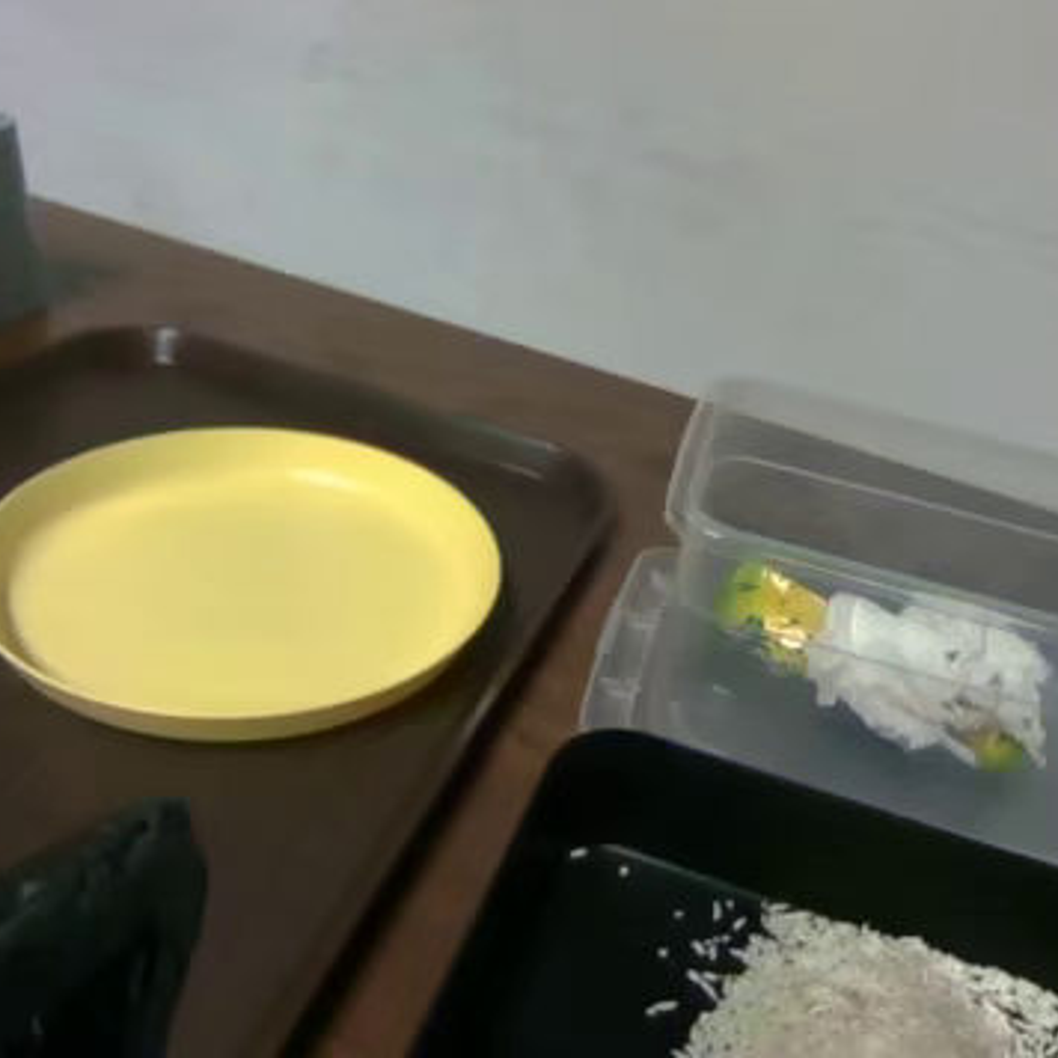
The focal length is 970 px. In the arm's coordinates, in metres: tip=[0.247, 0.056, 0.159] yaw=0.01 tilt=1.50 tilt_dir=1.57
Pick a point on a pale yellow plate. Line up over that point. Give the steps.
Pale yellow plate: at (233, 581)
Going straight down, the gripper lands: below the image
Gap right in the image ~ -0.141 m
Gap up in the image ~ 0.247 m
Image right, in the arm's axes = (cos(yaw), sin(yaw)) = (cos(0.01), sin(0.01)) = (1.000, 0.010)
Image up, in the arm's axes = (-sin(yaw), cos(yaw)) = (-0.010, 1.000)
Move = gap right * image right + gap up * image up = -0.141 * (1.000, 0.010) + 0.247 * (-0.010, 1.000) = (-0.143, 0.246) m
Goal = tip + move = (0.247, 0.056) + (-0.143, 0.246) = (0.104, 0.302) m
Length of the move = sqrt((-0.143)**2 + 0.246**2) = 0.285 m
Already lined up (within 0.02 m)? 0.285 >= 0.02, so no
